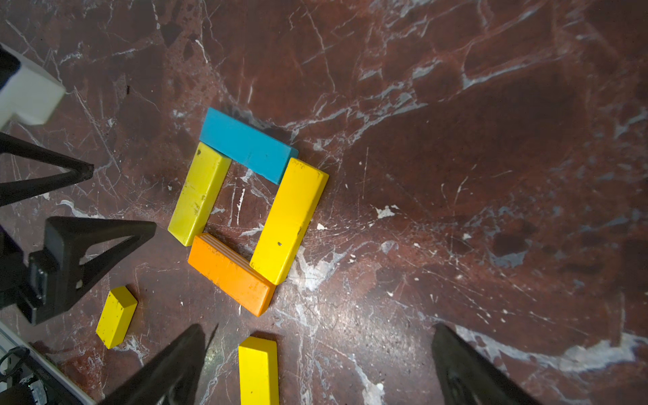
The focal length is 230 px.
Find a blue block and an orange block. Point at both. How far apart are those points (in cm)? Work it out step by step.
Blue block: at (247, 146), depth ~ 18.6 cm
Orange block: at (232, 275), depth ~ 19.7 cm
Offset in the image plane ~ 10.2 cm
Depth offset = 19.7 - 18.6 = 1.1 cm
Distance = sqrt(offset in the image plane**2 + depth offset**2) = sqrt(10.2**2 + 1.1**2) = 10.3 cm
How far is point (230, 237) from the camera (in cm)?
21.4
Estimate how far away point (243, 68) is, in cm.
20.3
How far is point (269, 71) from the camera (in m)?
0.194
